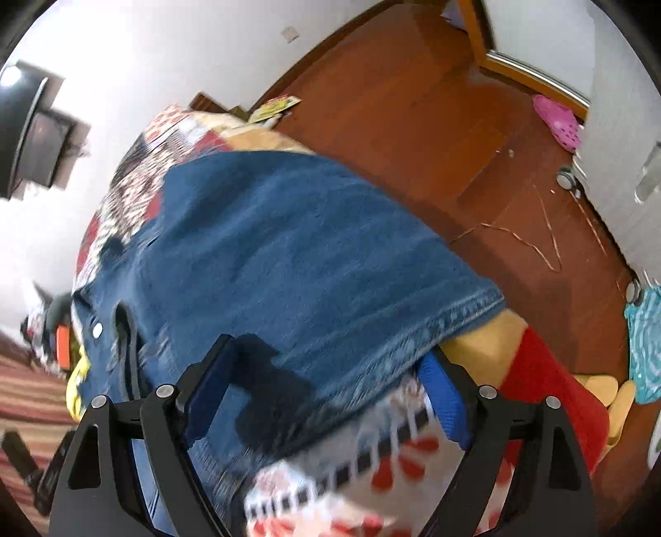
The spot at column 413, row 434 has a depth from the camera of 7.6 centimeters.
The camera is separated from the spot at column 179, row 179 by 15.1 centimeters.
Between the spot at column 253, row 381 and the spot at column 299, row 81, the lens is nearest to the spot at column 253, row 381.
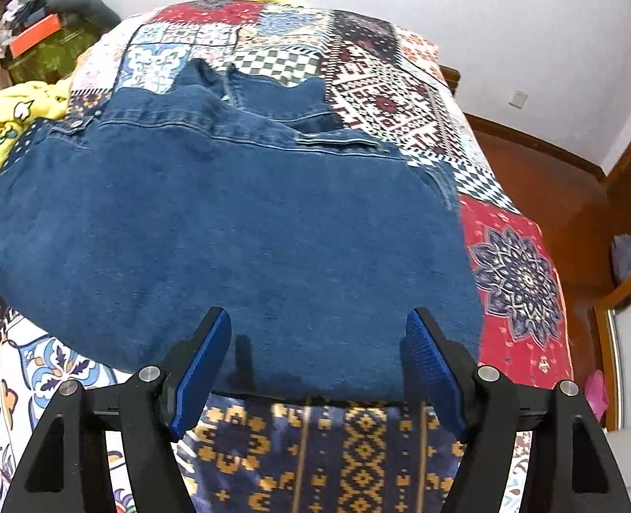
The spot at column 177, row 20 has a depth from the camera of 41.0 centimeters.
The camera is separated from the spot at column 382, row 297 by 16.9 centimeters.
Between the spot at column 338, row 3 and the spot at column 125, row 264, the lens is nearest to the spot at column 125, row 264.
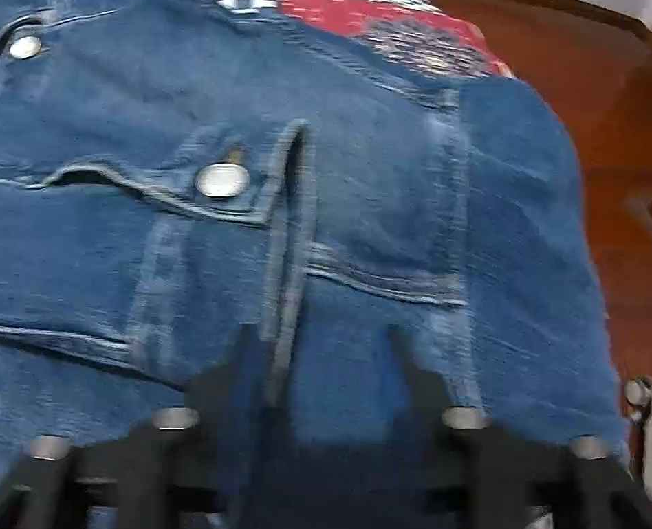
The spot at column 172, row 74 has a depth from the camera of 19.6 centimeters.
The camera is separated from the spot at column 401, row 185 by 16.0 centimeters.
Between the spot at column 16, row 60 and the spot at column 28, row 174, the lens is nearest to the spot at column 28, row 174.
